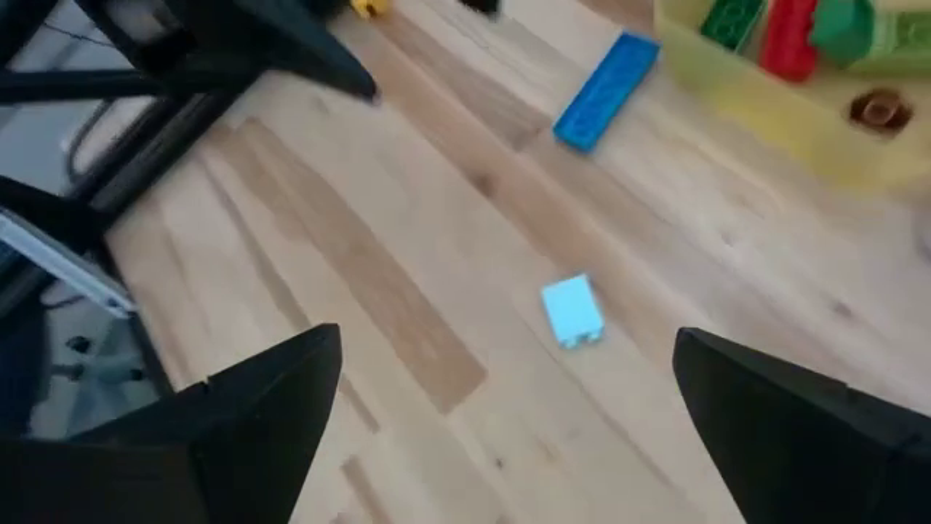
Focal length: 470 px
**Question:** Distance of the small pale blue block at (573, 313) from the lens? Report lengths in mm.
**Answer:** 318 millimeters or so.

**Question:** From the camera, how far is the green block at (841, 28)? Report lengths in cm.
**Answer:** I'd estimate 28.5 centimeters.

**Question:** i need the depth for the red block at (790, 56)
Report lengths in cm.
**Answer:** It's roughly 31.0 centimeters from the lens.

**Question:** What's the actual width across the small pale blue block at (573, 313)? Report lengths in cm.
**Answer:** Somewhere near 3.2 centimeters.

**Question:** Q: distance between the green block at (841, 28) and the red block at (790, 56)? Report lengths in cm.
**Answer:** 2.9 centimeters or so.

